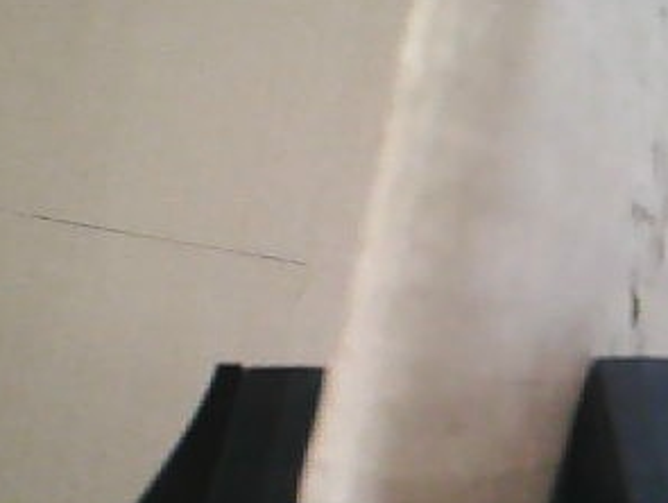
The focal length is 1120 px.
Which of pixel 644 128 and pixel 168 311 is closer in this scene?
pixel 644 128

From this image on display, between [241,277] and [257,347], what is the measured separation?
24mm

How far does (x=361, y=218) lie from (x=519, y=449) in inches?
10.27

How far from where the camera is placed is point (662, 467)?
0.095m

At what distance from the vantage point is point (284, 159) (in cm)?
37.3

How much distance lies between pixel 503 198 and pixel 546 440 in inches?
0.96

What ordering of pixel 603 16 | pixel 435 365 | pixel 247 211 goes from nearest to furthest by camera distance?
pixel 435 365, pixel 603 16, pixel 247 211

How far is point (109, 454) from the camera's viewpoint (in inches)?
15.18

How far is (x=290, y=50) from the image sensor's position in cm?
37.5

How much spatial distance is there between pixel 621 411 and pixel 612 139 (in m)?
0.035

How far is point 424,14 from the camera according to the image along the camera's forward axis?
0.091 metres

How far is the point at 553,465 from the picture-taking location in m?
0.107

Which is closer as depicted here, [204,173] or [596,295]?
[596,295]

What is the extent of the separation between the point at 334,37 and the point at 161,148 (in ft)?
0.236

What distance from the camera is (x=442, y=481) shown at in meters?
0.090

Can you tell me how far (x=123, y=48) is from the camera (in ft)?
1.323

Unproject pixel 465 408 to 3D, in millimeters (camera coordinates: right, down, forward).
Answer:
(10, 12, 91)

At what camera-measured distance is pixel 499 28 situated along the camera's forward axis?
93 mm

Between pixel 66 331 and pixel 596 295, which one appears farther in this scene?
pixel 66 331

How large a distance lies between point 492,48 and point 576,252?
0.030 meters

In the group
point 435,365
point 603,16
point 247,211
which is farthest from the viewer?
point 247,211

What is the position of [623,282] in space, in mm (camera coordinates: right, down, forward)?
(35, 4, 135)

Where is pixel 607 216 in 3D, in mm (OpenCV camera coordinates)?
(31, -4, 125)
